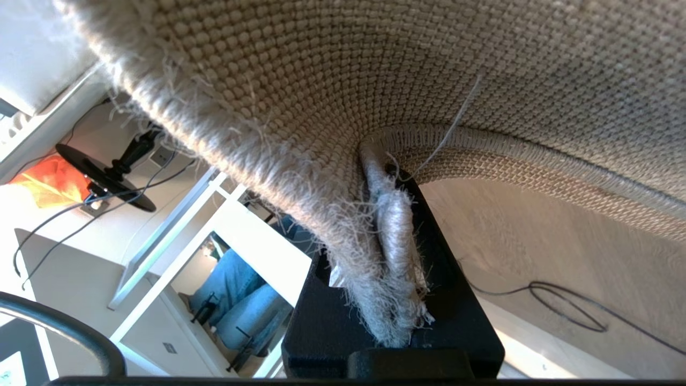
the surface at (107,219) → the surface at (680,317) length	1969 millimetres.
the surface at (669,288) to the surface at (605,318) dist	280 millimetres.
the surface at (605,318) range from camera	745 millimetres.
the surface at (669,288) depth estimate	509 millimetres.
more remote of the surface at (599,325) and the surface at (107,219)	The surface at (107,219).
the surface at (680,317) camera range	559 millimetres.
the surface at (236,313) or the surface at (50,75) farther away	The surface at (236,313).
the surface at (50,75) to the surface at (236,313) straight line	906 millimetres.
